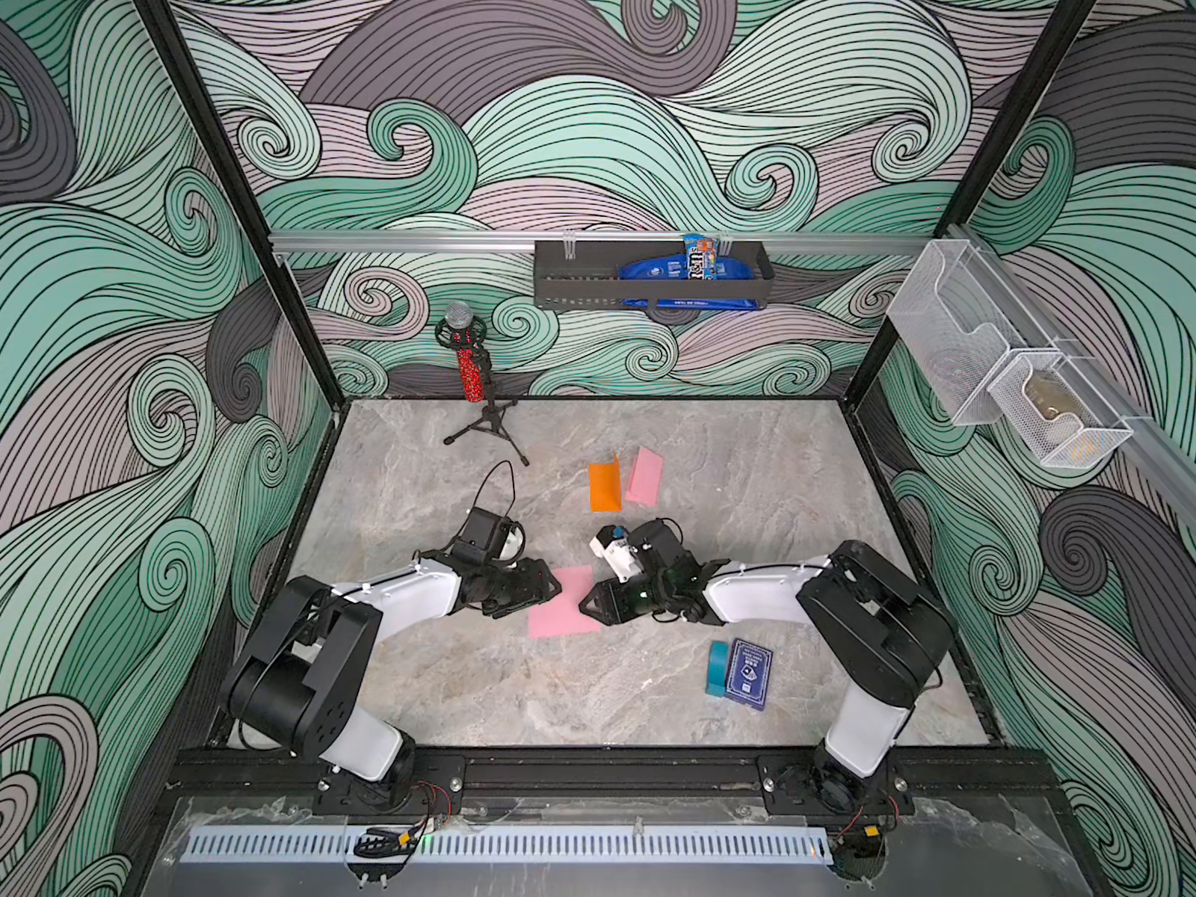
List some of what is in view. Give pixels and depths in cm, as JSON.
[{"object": "orange square paper", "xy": [605, 484], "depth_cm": 107.7}, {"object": "blue snack packet", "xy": [699, 259], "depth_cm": 91.9}, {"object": "microphone on tripod", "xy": [461, 331], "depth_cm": 100.9}, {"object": "large clear plastic bin", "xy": [957, 324], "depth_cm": 79.8}, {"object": "small clear plastic bin", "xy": [1059, 416], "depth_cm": 65.0}, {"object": "white slotted cable duct", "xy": [205, 844], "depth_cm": 70.7}]
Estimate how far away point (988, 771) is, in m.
0.770
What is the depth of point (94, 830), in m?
0.642
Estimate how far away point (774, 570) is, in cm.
59.9
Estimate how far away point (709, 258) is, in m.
0.921
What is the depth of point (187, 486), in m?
0.800
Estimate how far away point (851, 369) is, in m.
1.218
